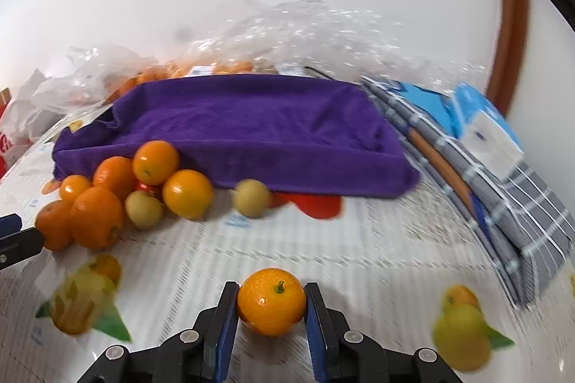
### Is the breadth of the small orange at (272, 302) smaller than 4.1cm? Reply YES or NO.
YES

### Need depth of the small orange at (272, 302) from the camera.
~9.8cm

